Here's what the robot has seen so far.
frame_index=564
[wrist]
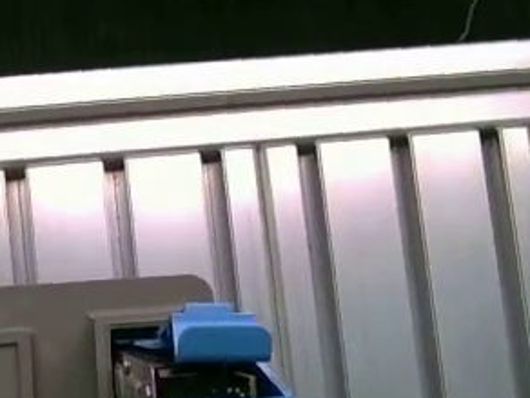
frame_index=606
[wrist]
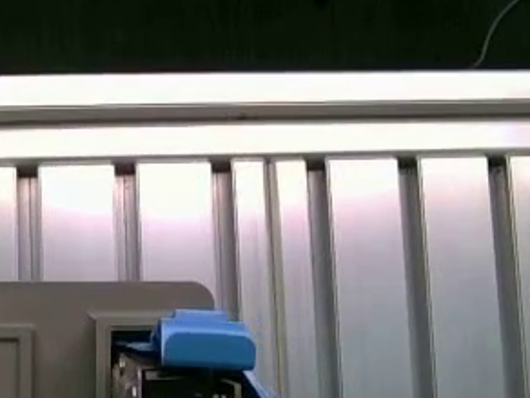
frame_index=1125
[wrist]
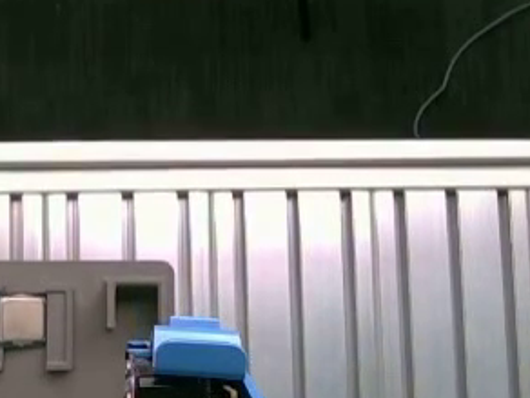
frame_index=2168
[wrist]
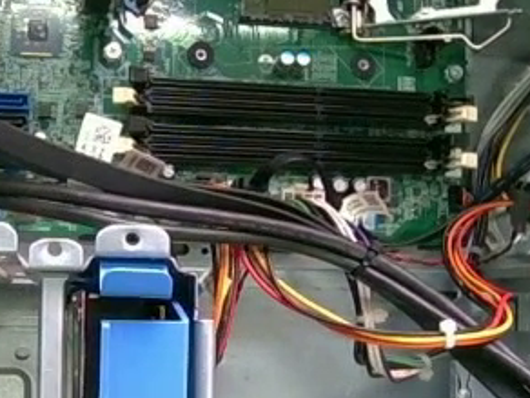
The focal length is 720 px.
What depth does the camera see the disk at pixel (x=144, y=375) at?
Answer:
Somewhere near 16.1 centimeters.
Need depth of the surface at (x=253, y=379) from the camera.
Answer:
Roughly 32.7 centimeters.
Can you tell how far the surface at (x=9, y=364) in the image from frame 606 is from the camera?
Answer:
It's roughly 25.3 centimeters from the lens.
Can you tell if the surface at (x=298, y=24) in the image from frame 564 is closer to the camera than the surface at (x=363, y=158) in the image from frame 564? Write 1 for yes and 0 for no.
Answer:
0
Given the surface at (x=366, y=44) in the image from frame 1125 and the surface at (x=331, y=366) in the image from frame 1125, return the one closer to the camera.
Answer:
I'd say the surface at (x=331, y=366) in the image from frame 1125.
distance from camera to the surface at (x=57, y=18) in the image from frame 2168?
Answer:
It's roughly 30.7 centimeters from the lens.
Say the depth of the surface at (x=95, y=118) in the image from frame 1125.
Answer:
Roughly 134.9 centimeters.
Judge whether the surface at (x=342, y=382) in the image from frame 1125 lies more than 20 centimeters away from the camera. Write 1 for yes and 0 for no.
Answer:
1
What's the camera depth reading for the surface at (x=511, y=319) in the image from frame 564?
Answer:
31.5 centimeters from the camera.
